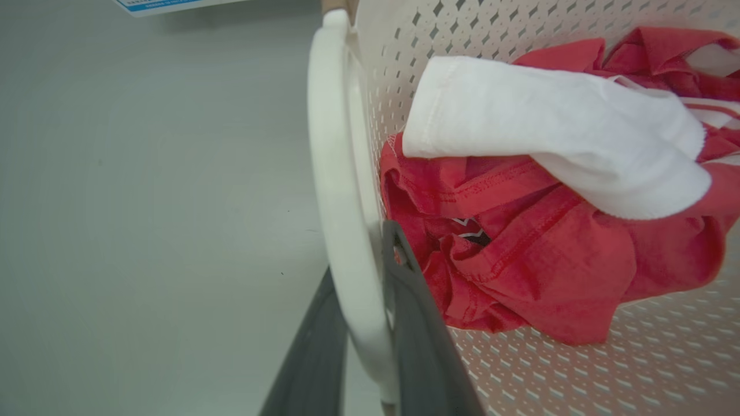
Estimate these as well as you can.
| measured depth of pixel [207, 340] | 247 millimetres |
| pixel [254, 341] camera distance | 243 millimetres |
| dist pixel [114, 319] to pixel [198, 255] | 102 millimetres |
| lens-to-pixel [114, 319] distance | 252 millimetres |
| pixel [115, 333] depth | 251 millimetres |
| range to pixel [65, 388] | 243 millimetres |
